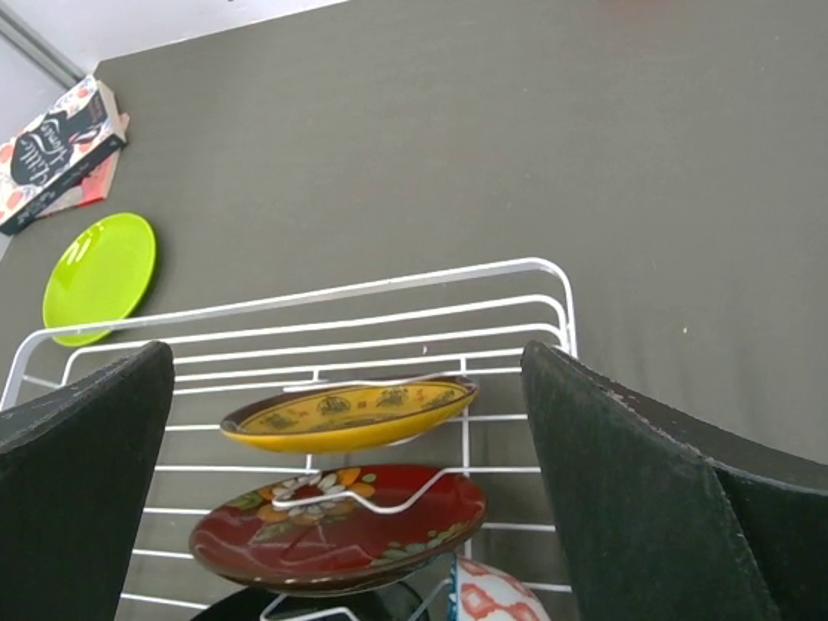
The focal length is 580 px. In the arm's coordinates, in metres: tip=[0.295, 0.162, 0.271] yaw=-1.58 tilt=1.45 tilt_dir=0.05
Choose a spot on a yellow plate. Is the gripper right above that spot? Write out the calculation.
Yellow plate: pixel (356, 418)
Going straight down, the gripper lands at: (533, 514)
Offset right in the image ≈ -0.066 m
Offset up in the image ≈ 0.037 m
Image right, in the arm's axes = (cos(yaw), sin(yaw)) = (cos(-1.58), sin(-1.58)) = (-0.009, -1.000)
Image up, in the arm's axes = (-sin(yaw), cos(yaw)) = (1.000, -0.009)
Move = offset right * image right + offset up * image up = -0.066 * (-0.009, -1.000) + 0.037 * (1.000, -0.009) = (0.038, 0.066) m
New position = tip + move = (0.295, 0.162) + (0.038, 0.066) = (0.333, 0.228) m
Distance to move = sqrt(0.038^2 + 0.066^2) = 0.076 m
Lined up (within 0.02 m)? 0.076 >= 0.02, so no
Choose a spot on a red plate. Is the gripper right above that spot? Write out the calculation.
Red plate: pixel (333, 545)
Going straight down, the gripper lands at: (533, 514)
Offset right in the image ≈ -0.070 m
Offset up in the image ≈ -0.027 m
Image right, in the arm's axes = (cos(yaw), sin(yaw)) = (cos(-1.58), sin(-1.58)) = (-0.009, -1.000)
Image up, in the arm's axes = (-sin(yaw), cos(yaw)) = (1.000, -0.009)
Move = offset right * image right + offset up * image up = -0.070 * (-0.009, -1.000) + (-0.027) * (1.000, -0.009) = (-0.026, 0.070) m
New position = tip + move = (0.295, 0.162) + (-0.026, 0.070) = (0.269, 0.232) m
Distance to move = sqrt((-0.026)^2 + 0.070^2) = 0.075 m
Lined up (within 0.02 m)? 0.075 >= 0.02, so no
